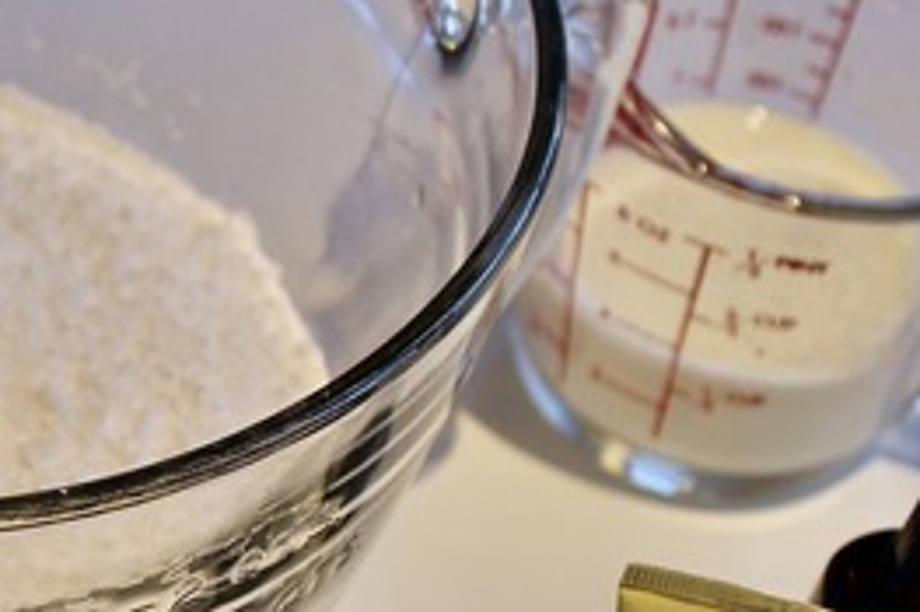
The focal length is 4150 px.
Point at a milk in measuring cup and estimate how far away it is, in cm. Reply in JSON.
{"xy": [729, 302], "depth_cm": 69.8}
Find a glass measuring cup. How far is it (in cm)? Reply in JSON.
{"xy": [806, 159], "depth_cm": 74.1}
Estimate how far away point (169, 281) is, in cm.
66.6
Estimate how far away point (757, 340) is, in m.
0.698
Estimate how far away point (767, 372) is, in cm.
69.8
